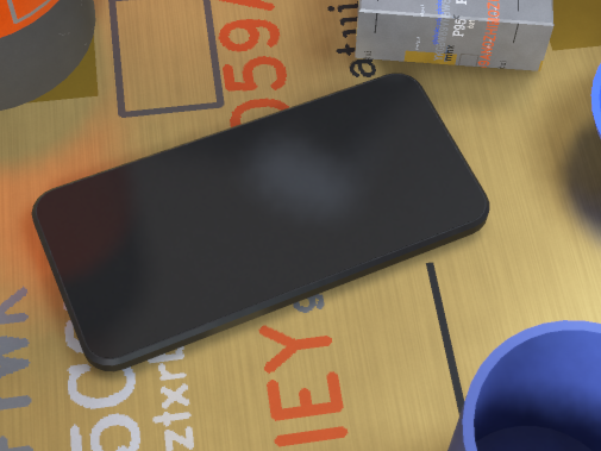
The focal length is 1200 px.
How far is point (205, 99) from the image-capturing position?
0.467 meters

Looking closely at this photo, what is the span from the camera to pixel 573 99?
0.470m

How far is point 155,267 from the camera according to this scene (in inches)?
16.58

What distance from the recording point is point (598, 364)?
13.70 inches

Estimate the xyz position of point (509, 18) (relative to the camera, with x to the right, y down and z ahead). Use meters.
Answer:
(0.079, -0.078, 0.452)

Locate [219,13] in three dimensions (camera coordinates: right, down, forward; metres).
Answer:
(-0.032, -0.085, 0.489)

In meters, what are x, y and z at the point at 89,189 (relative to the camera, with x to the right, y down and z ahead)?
(-0.075, -0.013, 0.436)

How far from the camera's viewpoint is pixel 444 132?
0.451m

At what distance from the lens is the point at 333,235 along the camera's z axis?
0.428 m

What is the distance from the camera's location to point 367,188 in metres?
0.438

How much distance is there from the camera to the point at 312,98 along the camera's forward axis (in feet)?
1.537

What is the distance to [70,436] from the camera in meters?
0.399
